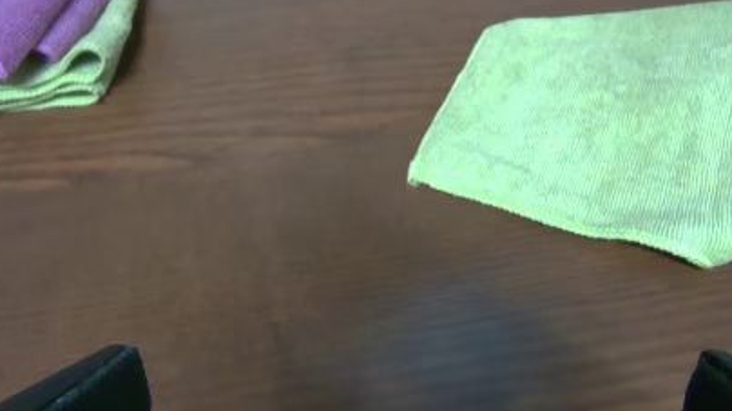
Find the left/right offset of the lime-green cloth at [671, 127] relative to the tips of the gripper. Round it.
14 cm right
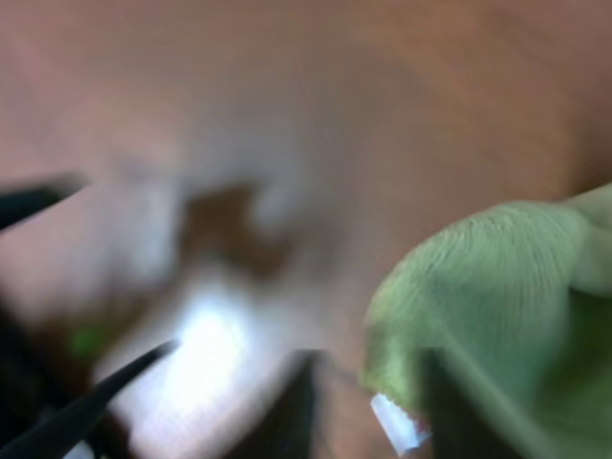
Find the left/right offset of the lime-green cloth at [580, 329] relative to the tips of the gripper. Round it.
16 cm right
